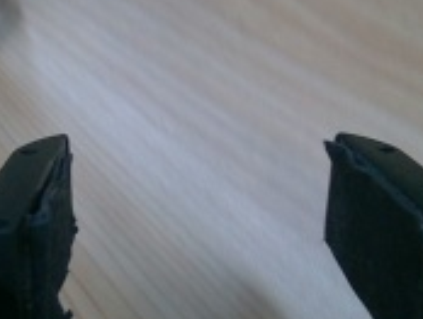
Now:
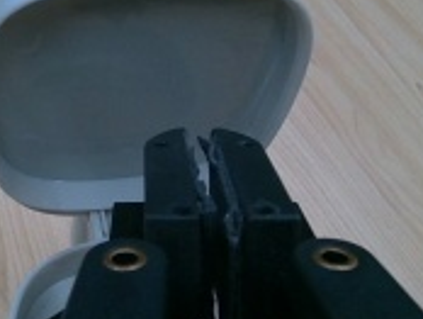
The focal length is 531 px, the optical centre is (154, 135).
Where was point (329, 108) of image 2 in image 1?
out of view
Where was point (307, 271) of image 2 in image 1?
on the gripper
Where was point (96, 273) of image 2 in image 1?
on the gripper
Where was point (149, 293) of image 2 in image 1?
on the gripper
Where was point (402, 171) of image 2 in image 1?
out of view
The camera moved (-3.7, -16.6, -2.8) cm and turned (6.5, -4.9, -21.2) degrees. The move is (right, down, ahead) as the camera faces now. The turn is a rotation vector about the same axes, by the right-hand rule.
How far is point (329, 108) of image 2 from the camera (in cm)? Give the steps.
In image 1: out of view, so can't triangulate
Depth by eye ≈ 33.5 cm
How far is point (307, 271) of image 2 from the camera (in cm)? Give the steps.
In image 1: it moves with the camera, so can't triangulate
Depth by eye ≈ 6.7 cm
